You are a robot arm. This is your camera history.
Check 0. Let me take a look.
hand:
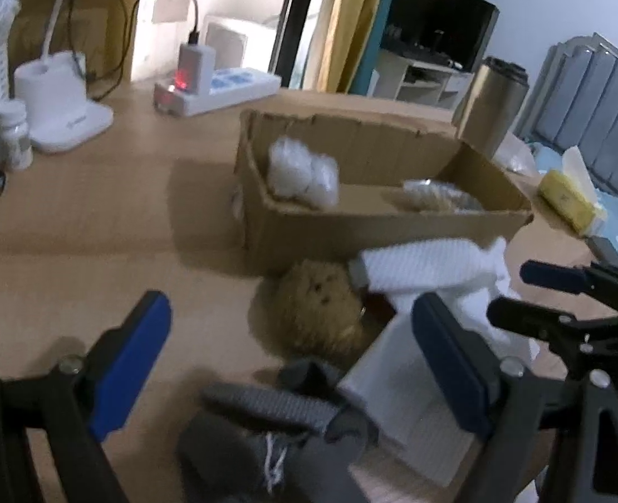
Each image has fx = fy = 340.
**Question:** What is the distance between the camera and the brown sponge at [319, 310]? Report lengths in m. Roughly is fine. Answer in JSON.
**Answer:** {"value_m": 0.19}

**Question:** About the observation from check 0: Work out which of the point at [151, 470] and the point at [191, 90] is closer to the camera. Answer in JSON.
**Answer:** {"value": "point at [151, 470]"}

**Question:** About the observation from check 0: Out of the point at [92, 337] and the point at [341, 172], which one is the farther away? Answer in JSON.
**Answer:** {"value": "point at [341, 172]"}

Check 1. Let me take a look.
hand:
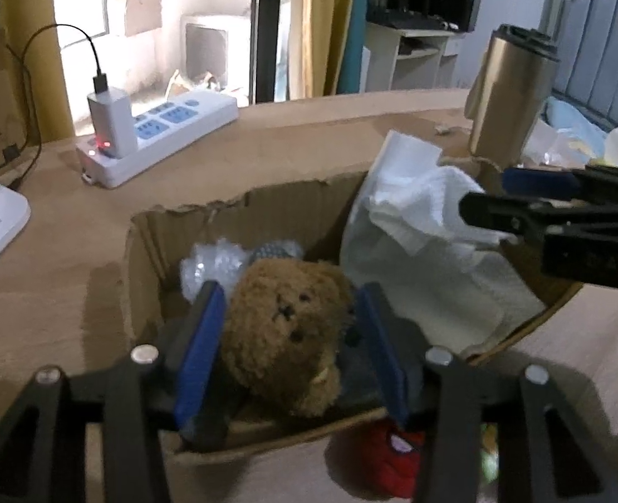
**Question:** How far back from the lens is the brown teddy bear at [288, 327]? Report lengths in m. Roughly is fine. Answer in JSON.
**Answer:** {"value_m": 0.14}

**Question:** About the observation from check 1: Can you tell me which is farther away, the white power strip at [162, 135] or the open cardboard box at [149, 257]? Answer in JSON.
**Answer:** {"value": "white power strip"}

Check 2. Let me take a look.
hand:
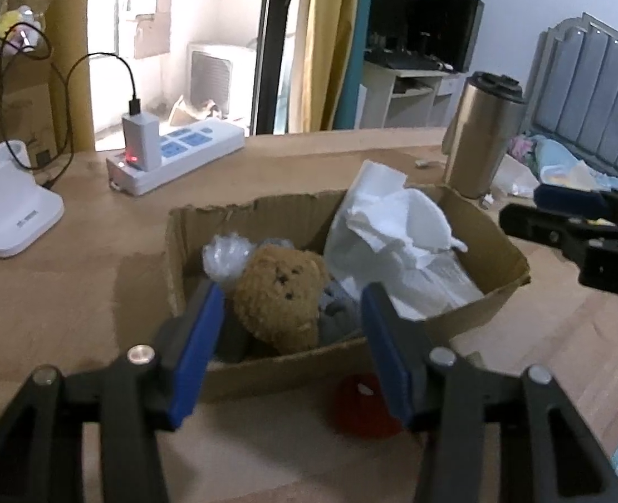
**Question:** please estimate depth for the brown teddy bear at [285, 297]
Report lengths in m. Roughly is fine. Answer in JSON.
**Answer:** {"value_m": 0.20}

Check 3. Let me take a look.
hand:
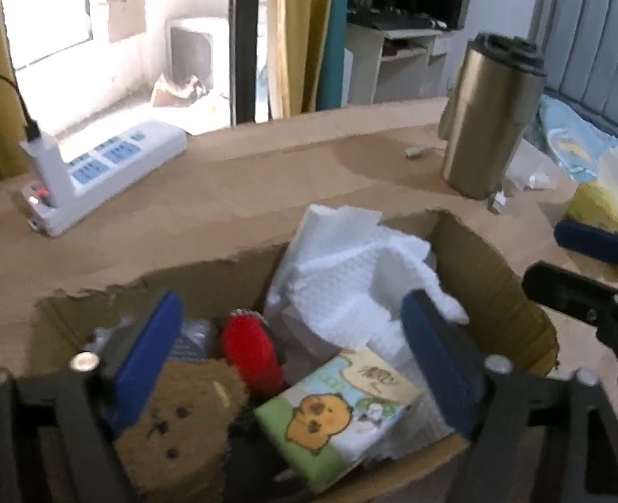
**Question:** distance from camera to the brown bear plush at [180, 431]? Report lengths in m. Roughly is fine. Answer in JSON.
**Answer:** {"value_m": 0.12}

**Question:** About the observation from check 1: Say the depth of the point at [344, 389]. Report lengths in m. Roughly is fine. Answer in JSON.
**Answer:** {"value_m": 0.15}

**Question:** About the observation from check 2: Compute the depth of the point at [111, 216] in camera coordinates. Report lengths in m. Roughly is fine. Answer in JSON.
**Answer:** {"value_m": 0.31}

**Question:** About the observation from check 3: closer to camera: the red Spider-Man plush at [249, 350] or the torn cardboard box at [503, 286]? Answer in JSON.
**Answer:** {"value": "red Spider-Man plush"}

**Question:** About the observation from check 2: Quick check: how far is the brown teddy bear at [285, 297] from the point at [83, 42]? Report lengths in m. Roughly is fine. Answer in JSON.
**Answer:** {"value_m": 0.48}

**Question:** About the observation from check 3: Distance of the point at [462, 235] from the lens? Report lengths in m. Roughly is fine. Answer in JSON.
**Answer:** {"value_m": 0.21}

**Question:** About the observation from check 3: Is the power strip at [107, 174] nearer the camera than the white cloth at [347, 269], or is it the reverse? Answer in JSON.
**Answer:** {"value": "white cloth"}

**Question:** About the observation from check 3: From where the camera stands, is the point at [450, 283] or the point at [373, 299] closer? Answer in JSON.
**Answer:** {"value": "point at [373, 299]"}

